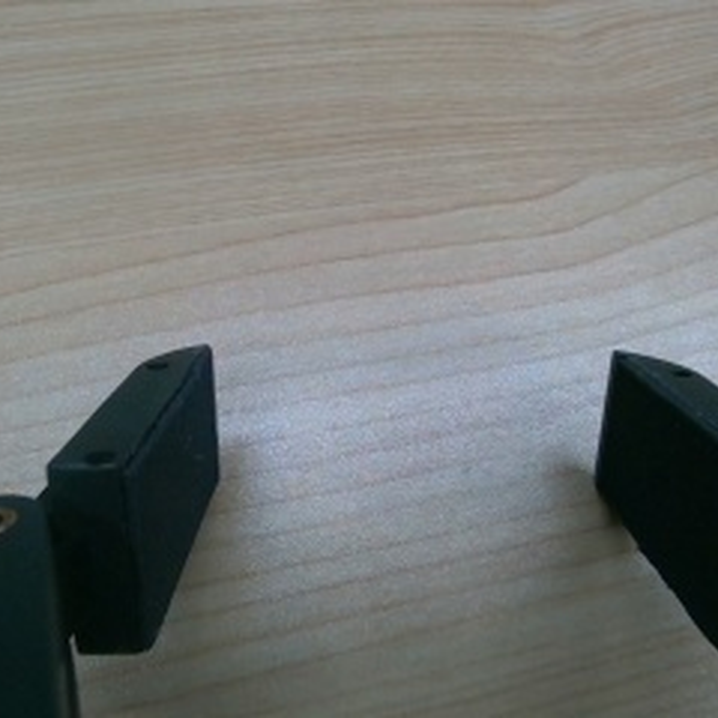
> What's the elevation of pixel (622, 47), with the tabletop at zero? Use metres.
0.000
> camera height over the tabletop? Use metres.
0.104
